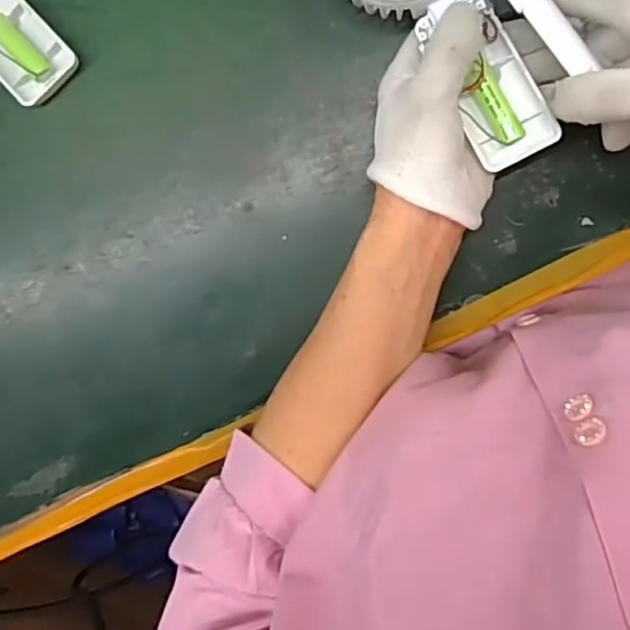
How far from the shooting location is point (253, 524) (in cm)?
33.1

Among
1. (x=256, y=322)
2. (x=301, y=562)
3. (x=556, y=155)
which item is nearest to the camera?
(x=301, y=562)

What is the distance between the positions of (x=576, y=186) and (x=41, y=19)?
0.343 meters

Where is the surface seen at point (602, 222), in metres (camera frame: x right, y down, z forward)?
(0.171, -0.058, 0.358)

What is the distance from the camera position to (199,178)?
375mm

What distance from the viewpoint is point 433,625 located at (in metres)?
0.243

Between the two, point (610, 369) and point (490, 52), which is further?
point (490, 52)

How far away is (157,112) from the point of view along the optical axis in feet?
1.201

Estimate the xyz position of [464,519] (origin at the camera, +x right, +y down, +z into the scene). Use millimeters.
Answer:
(58, 74, 261)

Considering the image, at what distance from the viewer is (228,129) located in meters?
0.366

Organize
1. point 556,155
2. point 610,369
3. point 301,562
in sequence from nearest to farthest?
point 610,369 → point 301,562 → point 556,155

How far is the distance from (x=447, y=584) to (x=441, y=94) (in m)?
0.205

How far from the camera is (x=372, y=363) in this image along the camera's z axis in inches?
12.98

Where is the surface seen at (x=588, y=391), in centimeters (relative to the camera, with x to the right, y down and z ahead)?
(11.4, 2.8, 26.7)

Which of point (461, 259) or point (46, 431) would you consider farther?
point (46, 431)

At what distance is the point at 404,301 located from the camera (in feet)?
1.057

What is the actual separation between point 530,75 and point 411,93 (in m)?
0.075

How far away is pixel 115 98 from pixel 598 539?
33.4cm

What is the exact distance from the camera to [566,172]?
0.354 metres

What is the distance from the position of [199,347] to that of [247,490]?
0.095 m

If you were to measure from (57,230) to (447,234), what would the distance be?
0.793 ft

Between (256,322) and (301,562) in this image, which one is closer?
(301,562)

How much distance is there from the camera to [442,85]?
282 mm
